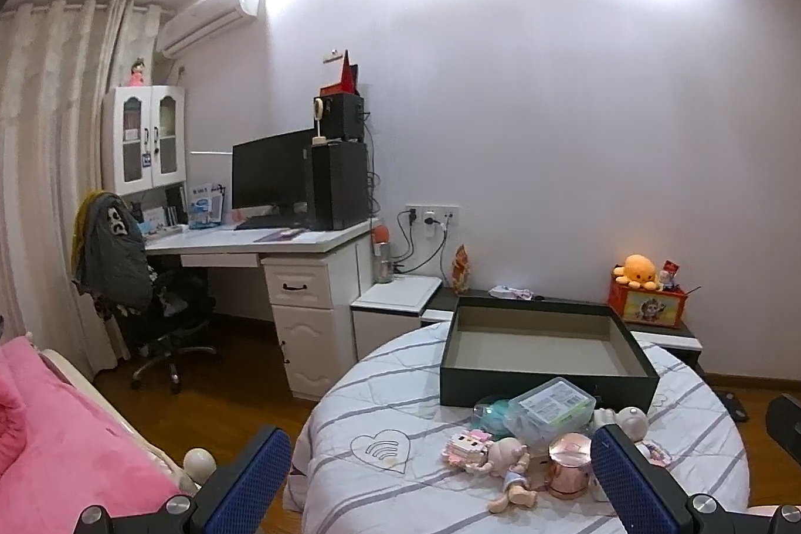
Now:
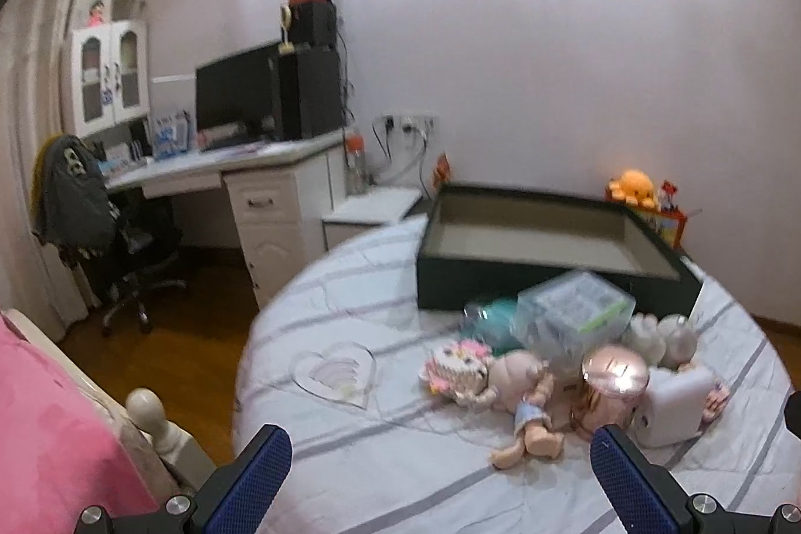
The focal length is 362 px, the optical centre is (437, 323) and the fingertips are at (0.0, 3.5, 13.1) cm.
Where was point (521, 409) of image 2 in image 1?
[508, 475]
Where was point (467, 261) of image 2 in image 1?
[477, 370]
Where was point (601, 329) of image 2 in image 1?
[567, 421]
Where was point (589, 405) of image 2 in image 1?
[555, 473]
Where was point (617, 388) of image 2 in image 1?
[573, 461]
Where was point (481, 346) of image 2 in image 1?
[484, 434]
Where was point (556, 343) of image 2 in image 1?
[534, 432]
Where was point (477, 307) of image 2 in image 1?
[483, 406]
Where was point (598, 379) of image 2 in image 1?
[560, 456]
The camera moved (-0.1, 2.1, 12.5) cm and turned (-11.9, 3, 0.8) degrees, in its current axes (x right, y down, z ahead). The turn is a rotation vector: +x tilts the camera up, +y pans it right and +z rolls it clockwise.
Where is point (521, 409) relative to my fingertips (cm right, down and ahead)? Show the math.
Same point in image 1: (508, 475)
Lens distortion: too large to triangulate
Estimated depth ≈ 21.2 cm
Right of the camera ≈ 5.1 cm
Down from the camera ≈ 5.2 cm
From the fingertips = (right, down, depth) - fingertips = (5.1, 5.2, 21.2) - (0.0, 3.5, 13.1) = (5.1, 1.7, 8.1) cm
Would closing now pinch that exact spot? no
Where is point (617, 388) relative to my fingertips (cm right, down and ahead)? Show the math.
Same point in image 1: (573, 461)
Lens distortion: large, but it mostly cancels out here
With the camera's turn undone = (573, 461) rotated by (11.9, -3, -0.8) degrees = (546, 377)
Shift in x = 546 - 617 = -71 px
Pixels from centre = 546 - 437 = 109 px
Depth = (focal length * move right - pixels from centre * move ahead) / shift = (362 * (-0.1) - 109 * 12.5) / (-71) = (-36.2 - 1362.5) / (-71) = -1398.7 / (-71) = 19.7 cm
Right of the camera ≈ 10.8 cm
Down from the camera ≈ 3.9 cm
From the fingertips = (right, down, depth) - fingertips = (10.8, 3.9, 19.7) - (0.0, 3.5, 13.1) = (10.8, 0.4, 6.6) cm
Would closing now pinch that exact spot? no
